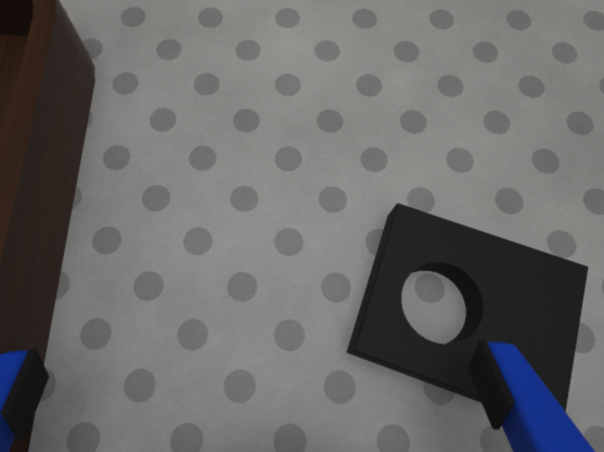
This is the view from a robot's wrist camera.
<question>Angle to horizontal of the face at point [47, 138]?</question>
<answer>90 deg</answer>
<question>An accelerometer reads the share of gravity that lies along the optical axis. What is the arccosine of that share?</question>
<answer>17 deg</answer>
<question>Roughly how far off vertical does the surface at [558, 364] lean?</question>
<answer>90 deg</answer>
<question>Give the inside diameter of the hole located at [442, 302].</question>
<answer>2.5 cm</answer>
